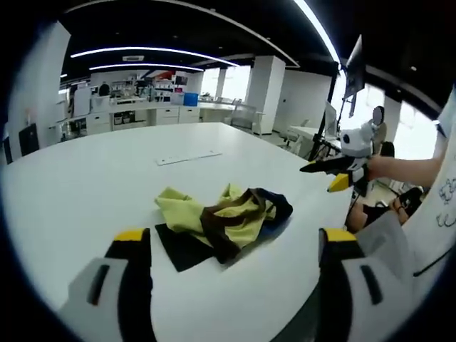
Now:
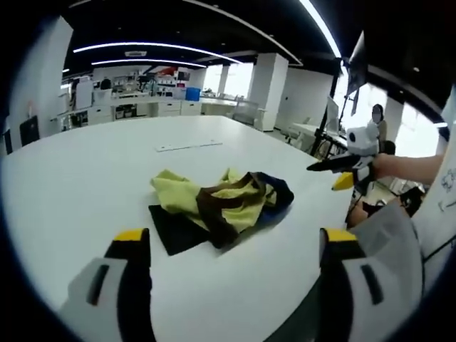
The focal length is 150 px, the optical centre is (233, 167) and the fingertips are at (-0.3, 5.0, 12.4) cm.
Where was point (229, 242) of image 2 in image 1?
[231, 257]
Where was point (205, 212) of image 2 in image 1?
[208, 230]
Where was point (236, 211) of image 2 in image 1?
[238, 228]
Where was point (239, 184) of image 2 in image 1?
[239, 201]
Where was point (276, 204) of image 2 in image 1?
[275, 218]
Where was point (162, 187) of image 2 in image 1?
[166, 206]
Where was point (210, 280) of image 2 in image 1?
[216, 293]
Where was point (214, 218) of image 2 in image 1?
[217, 234]
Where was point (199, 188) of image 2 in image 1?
[202, 207]
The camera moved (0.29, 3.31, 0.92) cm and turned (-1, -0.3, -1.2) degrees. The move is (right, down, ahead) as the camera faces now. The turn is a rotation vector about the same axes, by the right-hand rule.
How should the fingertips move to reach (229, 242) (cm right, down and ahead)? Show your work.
Same point in image 1: (231, 257)
Lens distortion: too large to triangulate
Depth ≈ 23.1 cm
Right of the camera ≈ -0.8 cm
Down from the camera ≈ 12.8 cm
From the fingertips = (right, down, depth) - fingertips = (-0.8, 12.8, 23.1) - (-0.3, 5.0, 12.4) = (-0.5, 7.8, 10.7) cm
Between the fingers? no
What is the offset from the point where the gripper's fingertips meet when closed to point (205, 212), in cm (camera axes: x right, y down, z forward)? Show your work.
Same point in image 1: (208, 230)
Lens distortion: too large to triangulate
Depth ≈ 24.5 cm
Right of the camera ≈ -4.8 cm
Down from the camera ≈ 7.8 cm
From the fingertips = (right, down, depth) - fingertips = (-4.8, 7.8, 24.5) - (-0.3, 5.0, 12.4) = (-4.5, 2.8, 12.1) cm
Between the fingers? no
